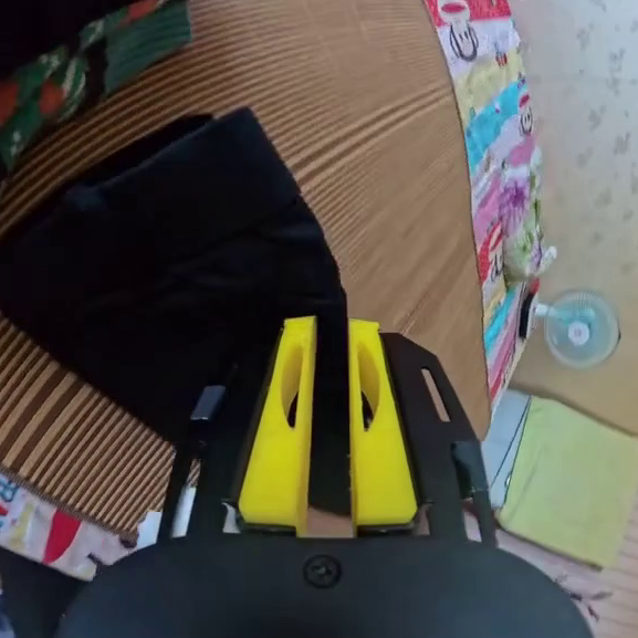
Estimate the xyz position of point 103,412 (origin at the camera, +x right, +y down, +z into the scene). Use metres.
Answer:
(-0.167, 0.070, 0.201)

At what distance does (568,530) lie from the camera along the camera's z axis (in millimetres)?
1182

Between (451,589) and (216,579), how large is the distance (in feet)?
0.140

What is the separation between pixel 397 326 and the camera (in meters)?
0.463

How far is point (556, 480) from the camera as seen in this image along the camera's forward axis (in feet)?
4.461

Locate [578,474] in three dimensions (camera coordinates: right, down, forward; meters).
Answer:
(1.553, 0.930, 1.319)

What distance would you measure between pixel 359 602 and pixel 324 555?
0.43 inches

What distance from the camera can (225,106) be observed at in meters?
0.209

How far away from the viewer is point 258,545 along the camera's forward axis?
49mm

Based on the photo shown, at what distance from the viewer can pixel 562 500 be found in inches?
50.69

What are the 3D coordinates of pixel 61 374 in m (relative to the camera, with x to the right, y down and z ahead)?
(-0.184, 0.038, 0.176)

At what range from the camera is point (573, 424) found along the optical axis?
1482 millimetres

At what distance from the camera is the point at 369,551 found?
0.156ft

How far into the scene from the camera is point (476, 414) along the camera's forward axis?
0.892m

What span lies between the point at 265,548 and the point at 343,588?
1.6cm
